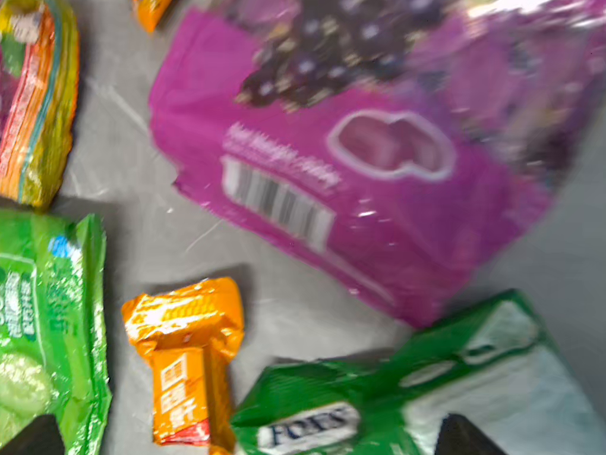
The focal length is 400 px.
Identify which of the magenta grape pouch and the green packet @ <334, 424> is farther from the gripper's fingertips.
magenta grape pouch
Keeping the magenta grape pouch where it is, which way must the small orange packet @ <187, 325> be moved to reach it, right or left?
right
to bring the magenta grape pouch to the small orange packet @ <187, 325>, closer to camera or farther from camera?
farther
